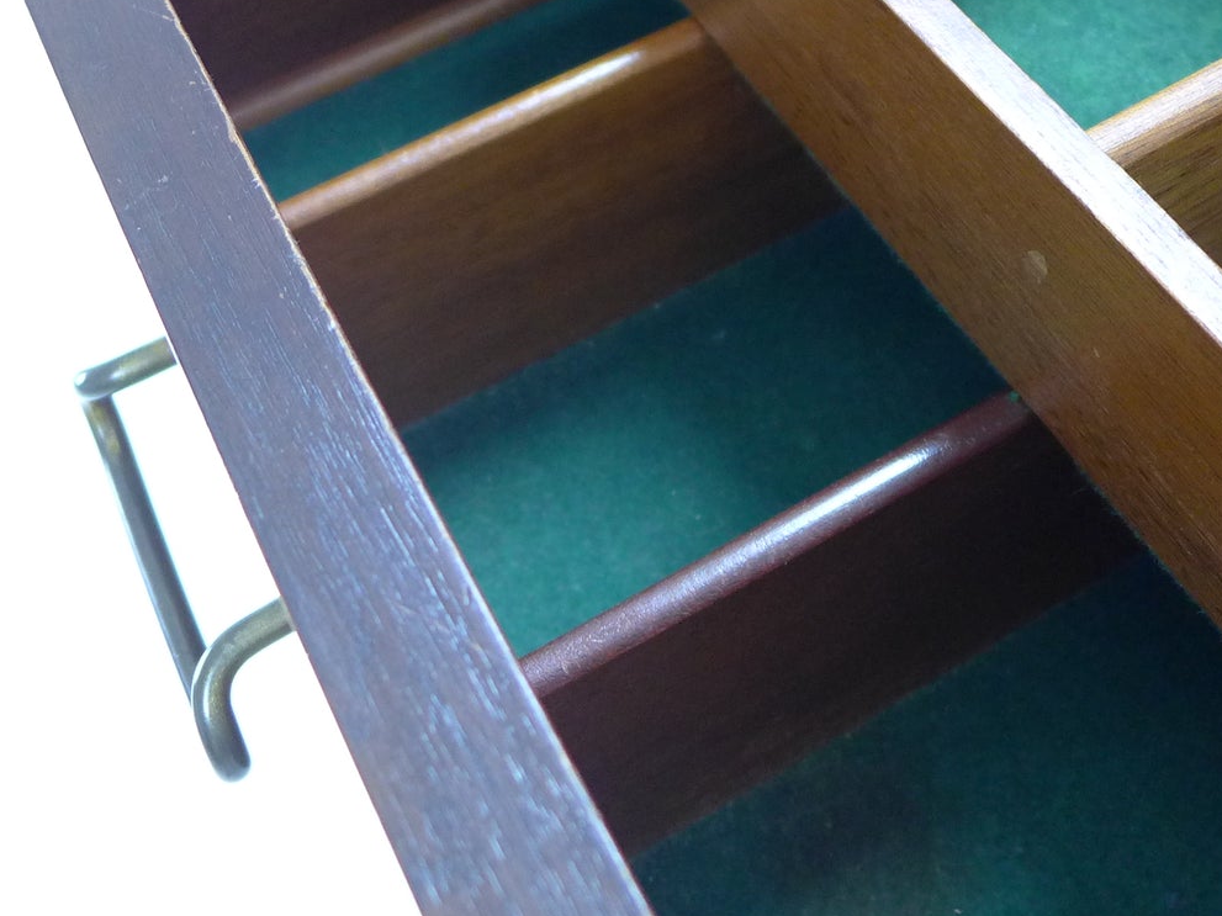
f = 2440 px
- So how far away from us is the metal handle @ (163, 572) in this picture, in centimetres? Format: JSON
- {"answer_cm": 42.4}
